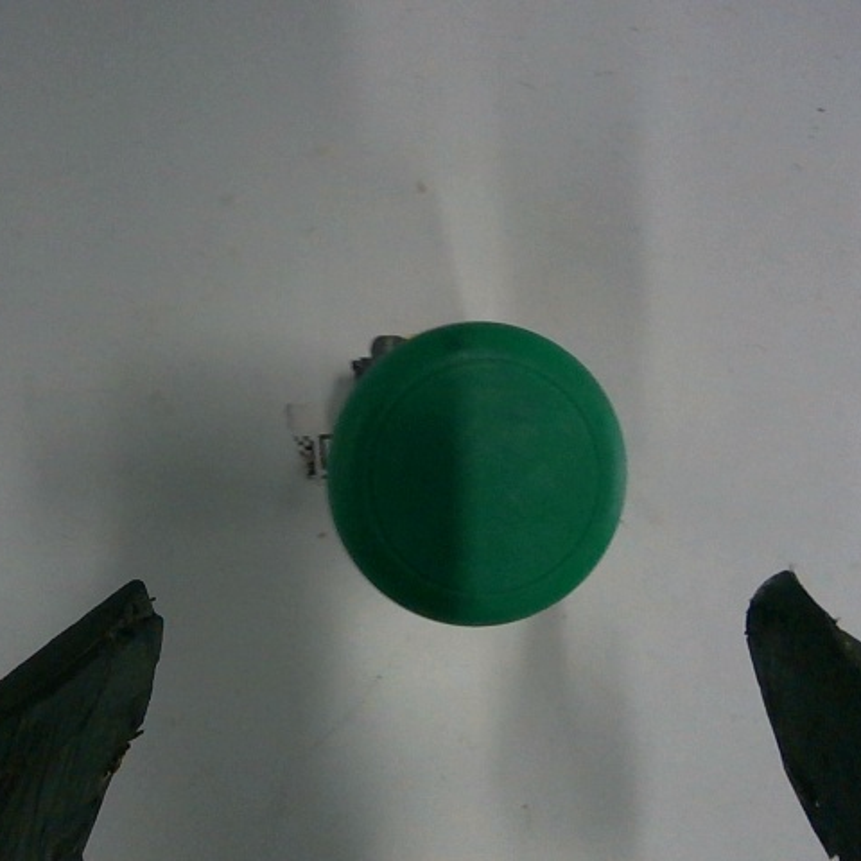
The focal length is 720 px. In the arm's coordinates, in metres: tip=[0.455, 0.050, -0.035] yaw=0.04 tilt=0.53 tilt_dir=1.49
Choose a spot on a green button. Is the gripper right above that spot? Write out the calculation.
Green button: at (478, 470)
Where the gripper would land: (454, 610)
Offset right in the picture ≈ 0.001 m
Offset up in the picture ≈ 0.020 m
Picture right, in the arm's axes = (cos(yaw), sin(yaw)) = (cos(0.04), sin(0.04)) = (0.999, 0.040)
Picture up, in the arm's axes = (-sin(yaw), cos(yaw)) = (-0.040, 0.999)
Move = offset right · picture right + offset up · picture up = 0.001 · (0.999, 0.040) + 0.020 · (-0.040, 0.999) = (0.000, 0.020) m
Goal = tip + move = (0.455, 0.050) + (0.000, 0.020) = (0.455, 0.070) m
Distance to move = √(0.000² + 0.020²) = 0.02000 m
Lined up (within 0.02 m)? 0.02000 ≥ 0.02, so no
